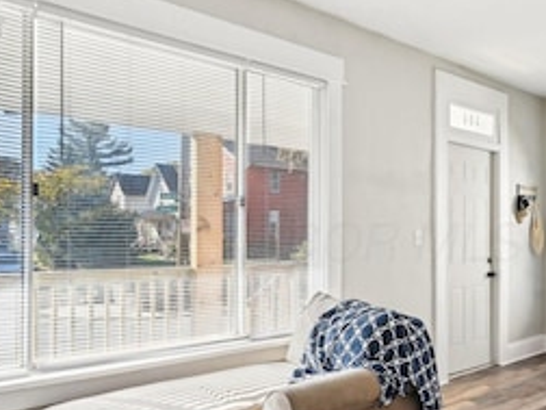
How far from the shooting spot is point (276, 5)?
11.7 ft

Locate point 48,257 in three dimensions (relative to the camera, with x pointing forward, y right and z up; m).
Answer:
(2.79, -0.96, -0.24)

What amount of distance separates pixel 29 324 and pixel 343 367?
4.56 ft

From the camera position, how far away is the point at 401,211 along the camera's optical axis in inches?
164

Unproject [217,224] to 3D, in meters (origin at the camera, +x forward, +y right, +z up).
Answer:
(3.33, -0.27, -0.12)

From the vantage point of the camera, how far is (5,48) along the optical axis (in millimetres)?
2760

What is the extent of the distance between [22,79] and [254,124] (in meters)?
1.20

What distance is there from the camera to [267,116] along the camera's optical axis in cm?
355

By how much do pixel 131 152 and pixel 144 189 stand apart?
19 cm

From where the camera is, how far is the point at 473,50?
432cm

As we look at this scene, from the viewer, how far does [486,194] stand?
5.02 m

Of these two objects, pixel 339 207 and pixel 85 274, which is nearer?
pixel 85 274

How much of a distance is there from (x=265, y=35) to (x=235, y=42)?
0.73ft

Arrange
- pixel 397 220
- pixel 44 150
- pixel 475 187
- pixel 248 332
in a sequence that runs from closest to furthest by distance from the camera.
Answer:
pixel 44 150 → pixel 248 332 → pixel 397 220 → pixel 475 187

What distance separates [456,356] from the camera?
4.60 metres

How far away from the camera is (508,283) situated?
5060mm

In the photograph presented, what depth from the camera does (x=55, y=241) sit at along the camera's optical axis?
281 centimetres

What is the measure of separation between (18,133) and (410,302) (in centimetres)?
273

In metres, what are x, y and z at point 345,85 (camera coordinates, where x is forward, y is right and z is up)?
(3.87, 0.52, 0.79)

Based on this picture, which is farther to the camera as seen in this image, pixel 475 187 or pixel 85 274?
pixel 475 187

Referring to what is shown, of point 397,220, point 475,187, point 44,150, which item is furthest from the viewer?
point 475,187

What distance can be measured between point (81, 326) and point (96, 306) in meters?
0.11

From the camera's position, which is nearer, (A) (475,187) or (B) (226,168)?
(B) (226,168)
